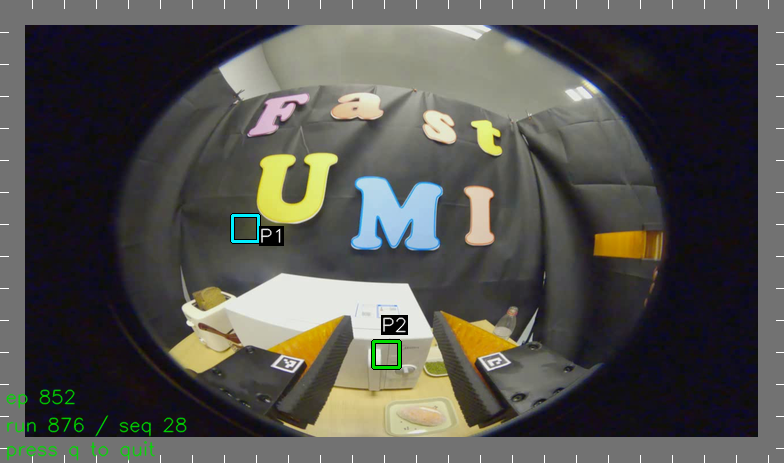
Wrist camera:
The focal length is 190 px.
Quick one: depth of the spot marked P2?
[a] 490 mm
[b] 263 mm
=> [b]
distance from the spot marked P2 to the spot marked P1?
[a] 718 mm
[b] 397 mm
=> [a]
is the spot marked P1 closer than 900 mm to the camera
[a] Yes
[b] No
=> [a]
